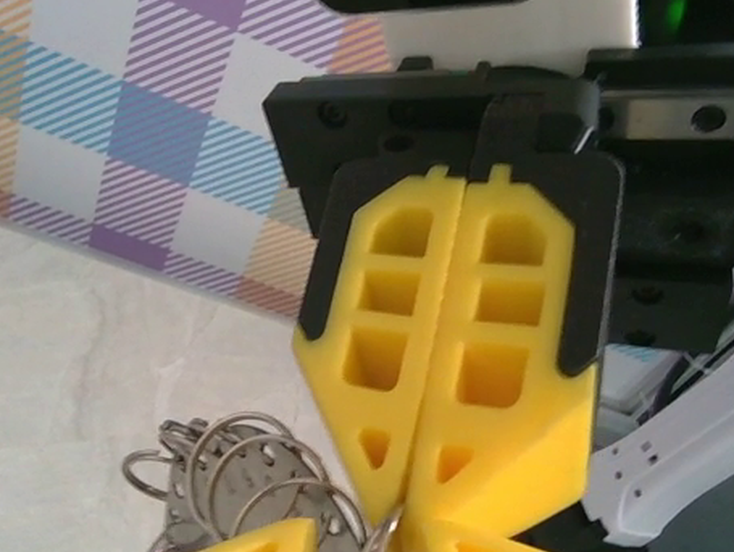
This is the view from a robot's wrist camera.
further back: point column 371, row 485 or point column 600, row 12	point column 600, row 12
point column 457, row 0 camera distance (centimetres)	11.1
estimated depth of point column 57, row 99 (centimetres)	62.8
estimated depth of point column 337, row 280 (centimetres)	11.3
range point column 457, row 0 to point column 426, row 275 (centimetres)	4.8
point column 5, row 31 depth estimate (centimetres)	59.1
